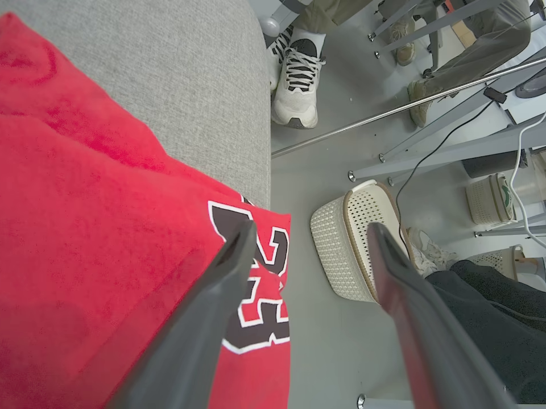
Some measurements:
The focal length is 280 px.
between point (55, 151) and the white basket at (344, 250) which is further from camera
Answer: white basket at (344, 250)
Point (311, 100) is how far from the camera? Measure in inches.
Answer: 28.9
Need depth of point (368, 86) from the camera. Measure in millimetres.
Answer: 1208
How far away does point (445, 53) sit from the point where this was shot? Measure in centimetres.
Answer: 175.0
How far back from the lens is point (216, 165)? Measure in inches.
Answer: 7.9
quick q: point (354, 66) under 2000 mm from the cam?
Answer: yes
